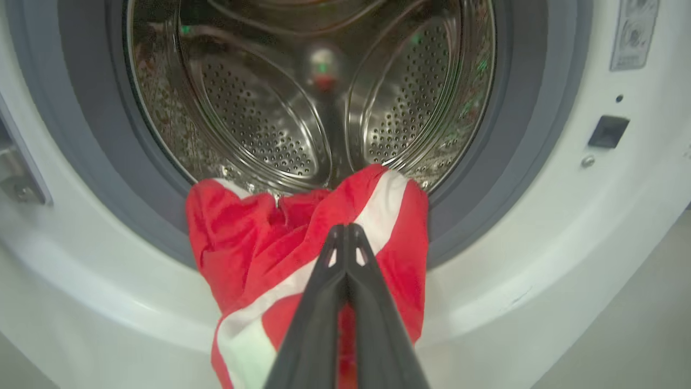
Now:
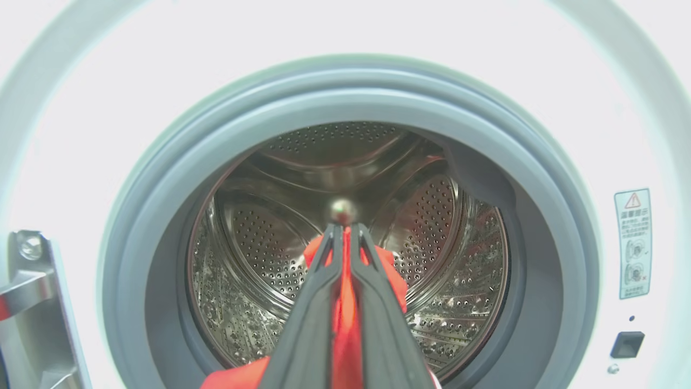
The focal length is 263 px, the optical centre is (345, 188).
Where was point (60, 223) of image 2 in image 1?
out of view
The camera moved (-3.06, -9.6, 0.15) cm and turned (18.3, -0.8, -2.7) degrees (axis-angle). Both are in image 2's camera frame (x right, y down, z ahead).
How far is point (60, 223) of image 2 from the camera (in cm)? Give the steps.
Match in image 1: out of view, so can't triangulate
Estimated depth: about 14.0 cm
